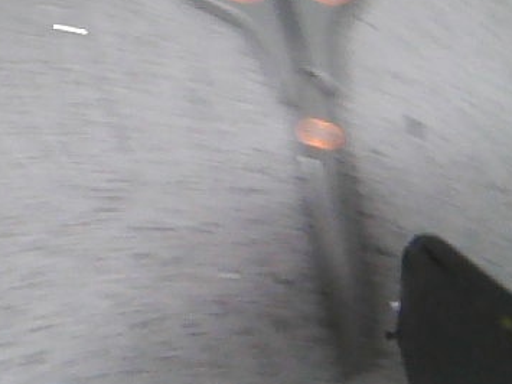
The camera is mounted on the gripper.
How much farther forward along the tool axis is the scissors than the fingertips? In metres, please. 0.167 meters.
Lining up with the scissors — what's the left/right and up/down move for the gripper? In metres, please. Right: 0.036 meters, up: 0.003 meters.
